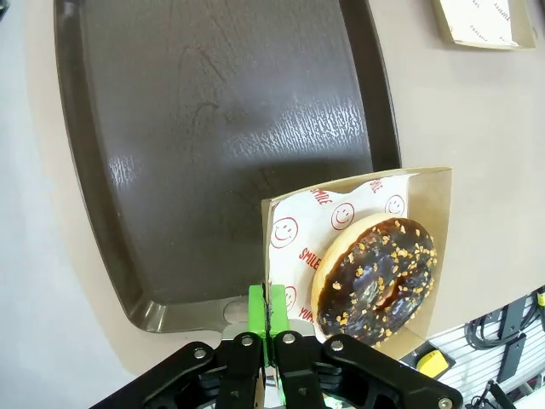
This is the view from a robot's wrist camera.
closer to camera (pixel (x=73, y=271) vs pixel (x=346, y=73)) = Pixel (x=346, y=73)
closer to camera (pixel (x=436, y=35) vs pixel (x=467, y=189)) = Pixel (x=436, y=35)
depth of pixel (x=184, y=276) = 297 millimeters
